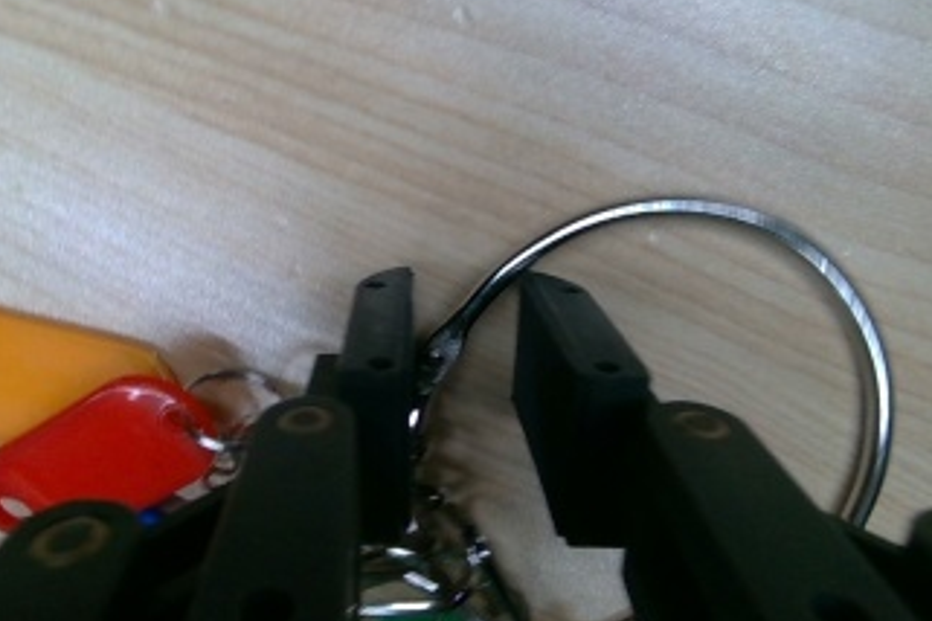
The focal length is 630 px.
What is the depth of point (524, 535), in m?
0.12
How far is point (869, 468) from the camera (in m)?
0.11
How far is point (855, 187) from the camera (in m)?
0.10
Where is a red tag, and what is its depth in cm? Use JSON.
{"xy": [94, 457], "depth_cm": 9.9}
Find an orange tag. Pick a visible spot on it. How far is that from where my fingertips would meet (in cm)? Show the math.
Where the fingertips would meet: pixel (464, 338), depth ≈ 11.2 cm
Orange tag: pixel (18, 369), depth ≈ 10.5 cm
Ahead = object depth − fingertip depth = 10.5 − 11.2 = -0.7 cm
Right of the fingertips ≈ -7.5 cm
Down from the fingertips ≈ 0.5 cm
Total distance = √(ahead² + right² + down²) = √((-0.7)² + (-7.5)² + 0.5²) = 7.5 cm
